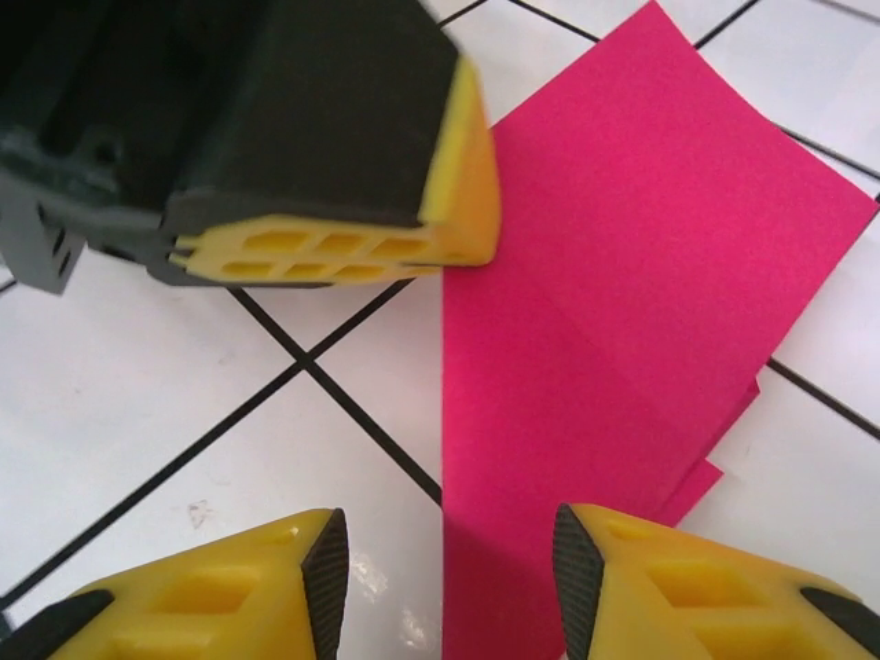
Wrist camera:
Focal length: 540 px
### Hey, is the hand aimed at the paper located at 674,233 to within about 4 cm?
[1] Yes [2] No
2

### How far forward along the tool axis does the paper located at 674,233 sit relative to the gripper's fingertips?
[1] 8.6 cm [2] 1.9 cm [3] 4.0 cm
1

